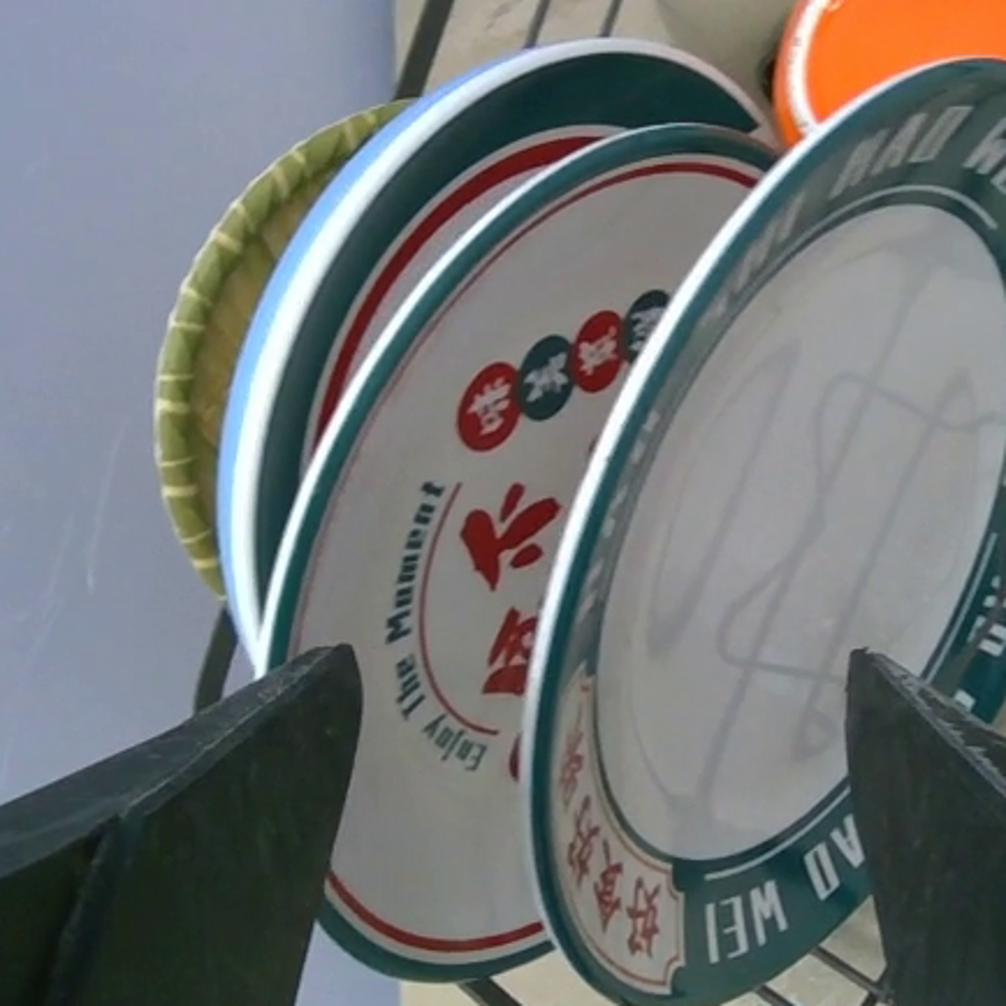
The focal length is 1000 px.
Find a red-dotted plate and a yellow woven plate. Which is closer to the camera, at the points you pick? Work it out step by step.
Red-dotted plate: pixel (448, 462), depth ≈ 19.6 cm
Yellow woven plate: pixel (235, 260), depth ≈ 25.0 cm
Comparison: 19.6 < 25.0
Closer to the camera: red-dotted plate
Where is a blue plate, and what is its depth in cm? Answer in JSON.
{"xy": [564, 93], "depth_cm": 21.4}
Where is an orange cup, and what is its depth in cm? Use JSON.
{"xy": [912, 5], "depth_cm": 22.9}
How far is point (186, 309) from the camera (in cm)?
24.6
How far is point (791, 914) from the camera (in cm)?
24.1
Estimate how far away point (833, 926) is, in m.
0.250
